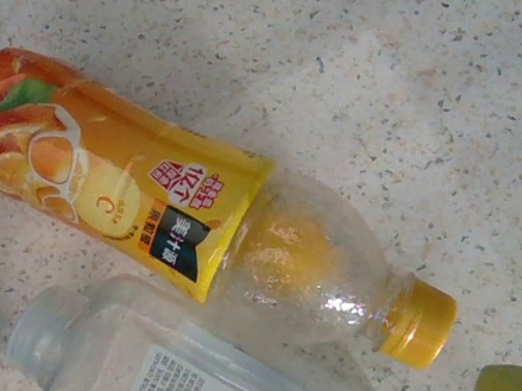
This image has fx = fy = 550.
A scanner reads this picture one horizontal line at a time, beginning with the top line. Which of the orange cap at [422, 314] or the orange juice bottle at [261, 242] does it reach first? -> the orange juice bottle
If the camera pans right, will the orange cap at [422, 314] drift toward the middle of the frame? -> yes
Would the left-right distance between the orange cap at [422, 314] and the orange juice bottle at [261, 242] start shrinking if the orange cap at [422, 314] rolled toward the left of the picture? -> yes
